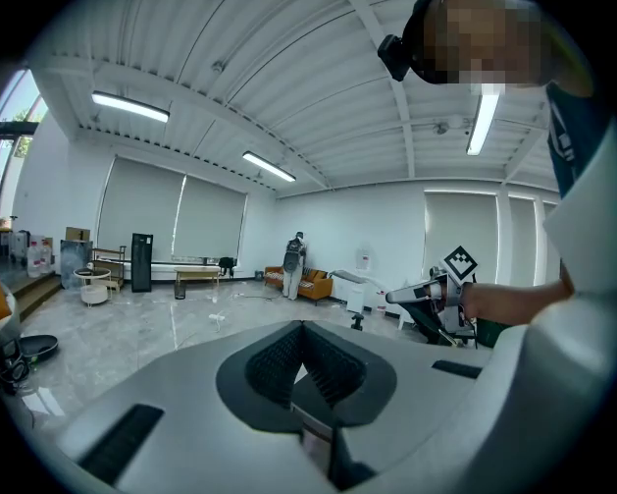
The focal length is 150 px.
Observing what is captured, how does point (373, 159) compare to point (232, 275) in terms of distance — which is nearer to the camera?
point (373, 159)

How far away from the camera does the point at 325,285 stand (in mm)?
3388

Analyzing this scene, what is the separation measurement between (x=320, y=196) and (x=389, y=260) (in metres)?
2.483

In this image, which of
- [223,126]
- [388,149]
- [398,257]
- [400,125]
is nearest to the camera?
[400,125]

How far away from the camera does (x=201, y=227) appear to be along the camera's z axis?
11.033 ft

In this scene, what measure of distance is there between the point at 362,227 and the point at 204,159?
4175mm

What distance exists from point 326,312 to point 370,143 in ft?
10.473

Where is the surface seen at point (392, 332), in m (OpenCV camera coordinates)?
(1.406, 1.420, 2.071)

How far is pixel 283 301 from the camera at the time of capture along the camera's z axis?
10.027 feet

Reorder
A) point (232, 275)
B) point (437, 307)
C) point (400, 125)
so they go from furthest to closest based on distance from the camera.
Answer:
point (232, 275) > point (400, 125) > point (437, 307)

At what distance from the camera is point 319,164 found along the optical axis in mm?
3006

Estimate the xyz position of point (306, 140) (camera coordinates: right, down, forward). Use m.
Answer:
(-0.030, -1.859, 2.268)

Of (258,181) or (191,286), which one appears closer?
(191,286)

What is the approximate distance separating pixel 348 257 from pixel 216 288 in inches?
129.12

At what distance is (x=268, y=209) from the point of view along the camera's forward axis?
4853mm

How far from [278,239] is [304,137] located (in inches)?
127.11

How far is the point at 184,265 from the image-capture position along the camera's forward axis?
3.106 metres

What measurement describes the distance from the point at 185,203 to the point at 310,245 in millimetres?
3446

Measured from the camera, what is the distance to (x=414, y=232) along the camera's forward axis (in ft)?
8.748

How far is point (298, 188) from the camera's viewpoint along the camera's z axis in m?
4.352

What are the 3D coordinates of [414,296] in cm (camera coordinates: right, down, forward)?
(20.4, 9.4, 24.2)

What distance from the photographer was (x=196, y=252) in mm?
3337
